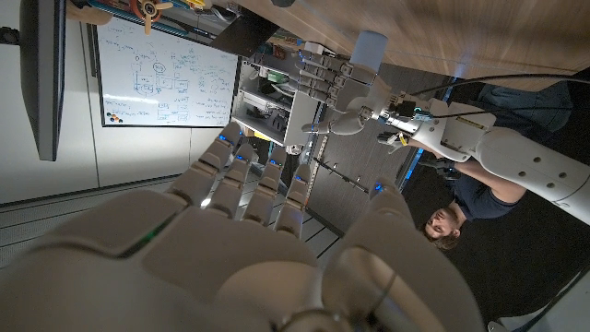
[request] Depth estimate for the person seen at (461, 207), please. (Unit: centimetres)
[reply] Its depth is about 128.2 centimetres.
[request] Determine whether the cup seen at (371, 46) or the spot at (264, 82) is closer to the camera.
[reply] Should be the cup seen at (371, 46).
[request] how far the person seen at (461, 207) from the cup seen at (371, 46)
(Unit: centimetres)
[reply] Roughly 127.3 centimetres in a straight line.
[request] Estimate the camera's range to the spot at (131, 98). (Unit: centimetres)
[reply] It's roughly 171.3 centimetres from the lens.
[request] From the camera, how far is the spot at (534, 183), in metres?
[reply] Roughly 0.298 metres.
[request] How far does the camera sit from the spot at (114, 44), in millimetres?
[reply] 1509 millimetres from the camera.
